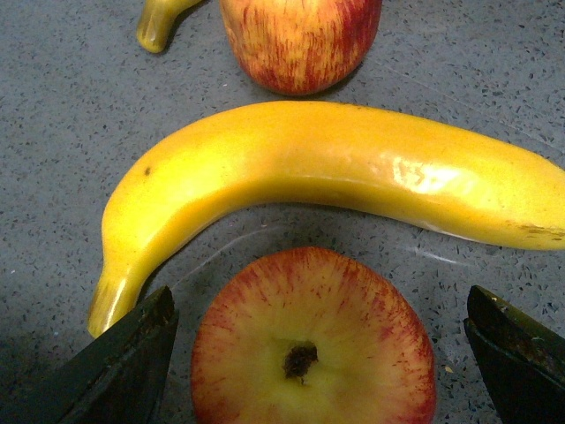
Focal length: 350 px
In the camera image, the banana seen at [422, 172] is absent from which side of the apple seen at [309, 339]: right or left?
left

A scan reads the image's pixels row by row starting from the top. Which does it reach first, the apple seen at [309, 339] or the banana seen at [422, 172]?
the banana

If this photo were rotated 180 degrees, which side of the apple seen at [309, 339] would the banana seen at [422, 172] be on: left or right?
left

